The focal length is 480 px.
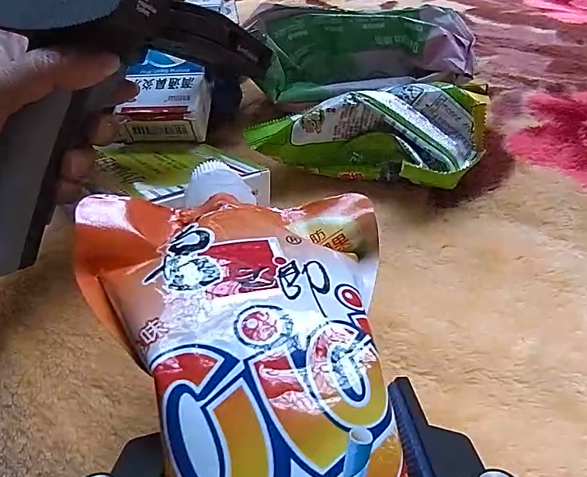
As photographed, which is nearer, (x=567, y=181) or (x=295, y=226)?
(x=295, y=226)

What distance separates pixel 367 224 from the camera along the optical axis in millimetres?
127

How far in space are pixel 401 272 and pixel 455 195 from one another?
0.237ft

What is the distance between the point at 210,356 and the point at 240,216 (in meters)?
0.040

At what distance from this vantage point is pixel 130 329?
97 mm

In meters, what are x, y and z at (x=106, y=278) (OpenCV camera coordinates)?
(-0.044, 0.009, 0.106)

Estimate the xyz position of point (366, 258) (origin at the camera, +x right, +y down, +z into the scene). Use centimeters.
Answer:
(1.9, 0.5, 12.4)

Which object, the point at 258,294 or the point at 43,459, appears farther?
the point at 43,459

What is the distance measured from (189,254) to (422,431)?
0.063 meters

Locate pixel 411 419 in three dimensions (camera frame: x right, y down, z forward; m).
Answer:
(0.025, 0.038, 0.093)

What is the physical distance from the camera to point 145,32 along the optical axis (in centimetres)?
16.4

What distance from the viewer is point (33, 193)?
16.7 cm

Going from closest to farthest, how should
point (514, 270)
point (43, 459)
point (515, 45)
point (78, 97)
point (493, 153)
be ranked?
point (43, 459) < point (78, 97) < point (514, 270) < point (493, 153) < point (515, 45)

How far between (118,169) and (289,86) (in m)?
0.142

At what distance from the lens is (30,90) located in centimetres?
15.1

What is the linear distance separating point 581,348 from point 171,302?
147 mm

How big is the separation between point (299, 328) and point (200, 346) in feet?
0.064

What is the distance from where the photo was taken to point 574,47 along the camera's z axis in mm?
372

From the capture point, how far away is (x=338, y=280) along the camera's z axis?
0.105 m

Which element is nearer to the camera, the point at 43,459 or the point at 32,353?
the point at 43,459

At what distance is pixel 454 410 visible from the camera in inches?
5.45

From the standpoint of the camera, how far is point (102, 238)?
0.352 ft

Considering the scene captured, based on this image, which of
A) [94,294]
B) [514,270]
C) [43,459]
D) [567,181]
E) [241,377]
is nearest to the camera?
[241,377]
